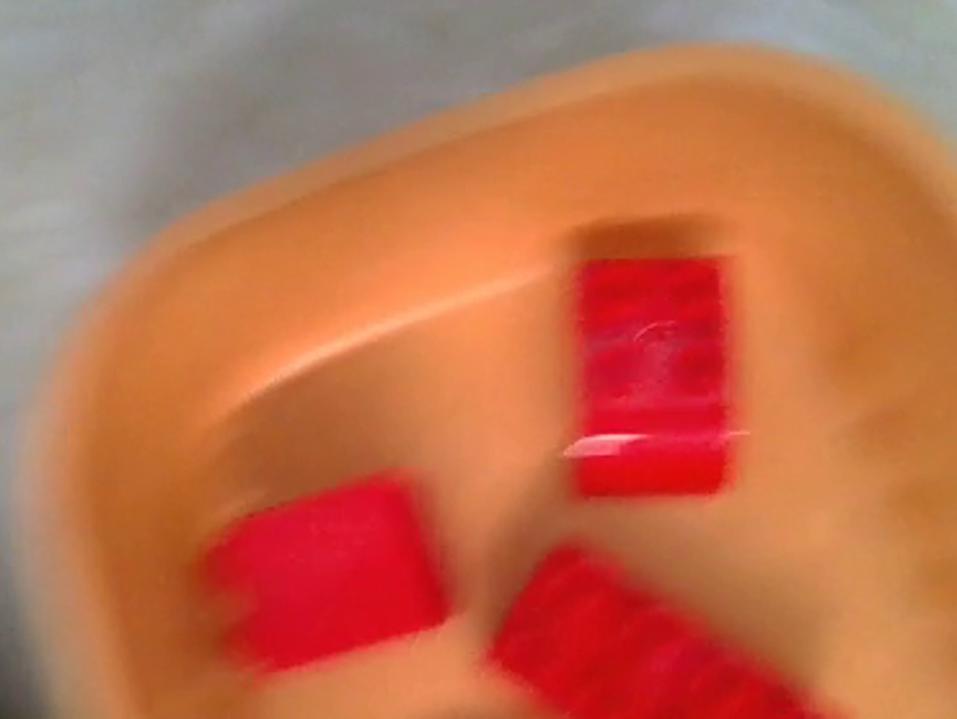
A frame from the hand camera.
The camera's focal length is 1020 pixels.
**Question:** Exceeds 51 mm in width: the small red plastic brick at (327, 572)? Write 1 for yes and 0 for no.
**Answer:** 0

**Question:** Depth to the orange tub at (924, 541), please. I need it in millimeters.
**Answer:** ~204 mm

